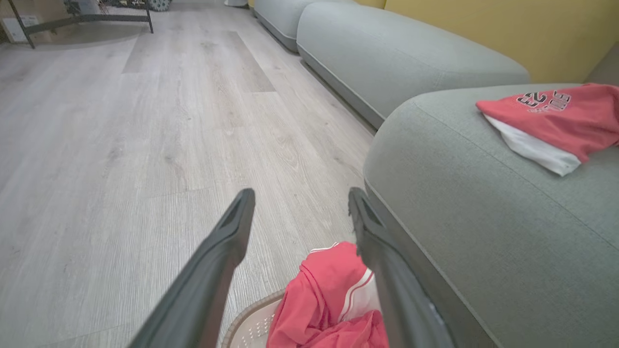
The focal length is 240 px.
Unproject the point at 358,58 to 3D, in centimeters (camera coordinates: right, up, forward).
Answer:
(21.8, 46.0, 100.3)

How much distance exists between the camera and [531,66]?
90.4 centimetres

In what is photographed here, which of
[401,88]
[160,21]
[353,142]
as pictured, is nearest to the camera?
[401,88]

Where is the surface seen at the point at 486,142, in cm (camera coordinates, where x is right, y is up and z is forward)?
(29.1, 3.9, 37.6)

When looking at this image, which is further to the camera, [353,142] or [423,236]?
[353,142]

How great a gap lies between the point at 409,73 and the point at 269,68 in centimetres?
93.1

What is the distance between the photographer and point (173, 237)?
555mm

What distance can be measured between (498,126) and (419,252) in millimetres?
278

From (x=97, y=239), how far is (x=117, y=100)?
71.6cm

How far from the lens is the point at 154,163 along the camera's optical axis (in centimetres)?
72.9

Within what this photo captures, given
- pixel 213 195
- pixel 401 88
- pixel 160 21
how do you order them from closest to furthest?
pixel 213 195 → pixel 401 88 → pixel 160 21

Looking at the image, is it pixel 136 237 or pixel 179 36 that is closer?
pixel 136 237

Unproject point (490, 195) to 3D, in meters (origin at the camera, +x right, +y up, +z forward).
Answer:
(0.277, -0.045, 0.348)

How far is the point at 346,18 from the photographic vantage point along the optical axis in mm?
1132

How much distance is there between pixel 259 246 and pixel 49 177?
643 millimetres

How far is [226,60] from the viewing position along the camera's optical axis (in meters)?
1.461

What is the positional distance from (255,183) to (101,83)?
986mm

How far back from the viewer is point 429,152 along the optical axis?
43.6cm

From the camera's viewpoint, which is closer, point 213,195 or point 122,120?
point 213,195

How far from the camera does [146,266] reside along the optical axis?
497 mm

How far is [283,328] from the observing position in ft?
1.061

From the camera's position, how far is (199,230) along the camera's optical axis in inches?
22.75

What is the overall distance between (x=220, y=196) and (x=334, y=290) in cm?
43.0
